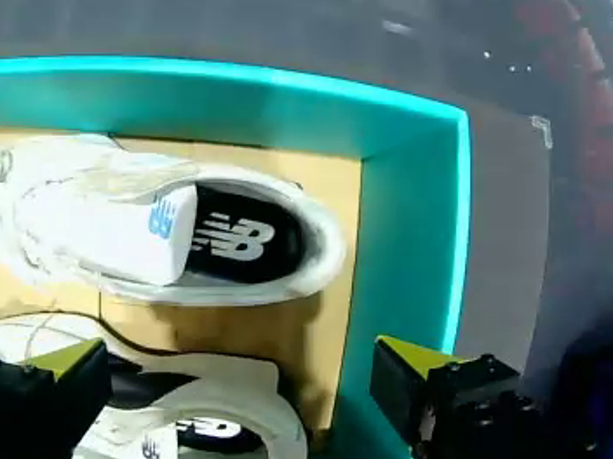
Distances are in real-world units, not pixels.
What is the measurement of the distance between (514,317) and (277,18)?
420 mm

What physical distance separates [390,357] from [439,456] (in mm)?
36

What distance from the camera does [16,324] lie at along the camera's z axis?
0.689 feet

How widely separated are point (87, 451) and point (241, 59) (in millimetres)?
327

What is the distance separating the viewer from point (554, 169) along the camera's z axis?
41.1cm

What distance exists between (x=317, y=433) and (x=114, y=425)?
202 millimetres

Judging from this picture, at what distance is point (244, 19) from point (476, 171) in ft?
0.91

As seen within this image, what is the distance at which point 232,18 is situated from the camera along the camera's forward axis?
29.0 centimetres

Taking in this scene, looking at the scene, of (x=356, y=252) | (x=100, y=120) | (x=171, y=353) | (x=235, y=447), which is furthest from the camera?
(x=356, y=252)

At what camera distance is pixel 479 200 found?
36.7cm

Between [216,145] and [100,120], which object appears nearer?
[100,120]

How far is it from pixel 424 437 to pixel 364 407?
211 mm

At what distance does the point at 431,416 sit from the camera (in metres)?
0.08

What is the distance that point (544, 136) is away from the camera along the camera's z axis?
40.3 centimetres

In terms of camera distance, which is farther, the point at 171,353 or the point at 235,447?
the point at 171,353

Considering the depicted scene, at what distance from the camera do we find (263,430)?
0.20 metres

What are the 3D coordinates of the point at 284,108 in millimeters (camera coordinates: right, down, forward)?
(-11, -66, 194)

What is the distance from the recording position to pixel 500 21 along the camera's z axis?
1.258 feet

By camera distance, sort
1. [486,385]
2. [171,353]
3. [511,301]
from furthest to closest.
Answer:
[511,301] → [171,353] → [486,385]

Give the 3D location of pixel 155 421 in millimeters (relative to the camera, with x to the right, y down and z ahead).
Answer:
(-84, 116, 184)

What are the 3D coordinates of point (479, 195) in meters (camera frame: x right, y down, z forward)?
(0.188, -0.034, 0.367)

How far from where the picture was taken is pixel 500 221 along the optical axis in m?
0.38

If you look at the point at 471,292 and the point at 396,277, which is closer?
the point at 396,277
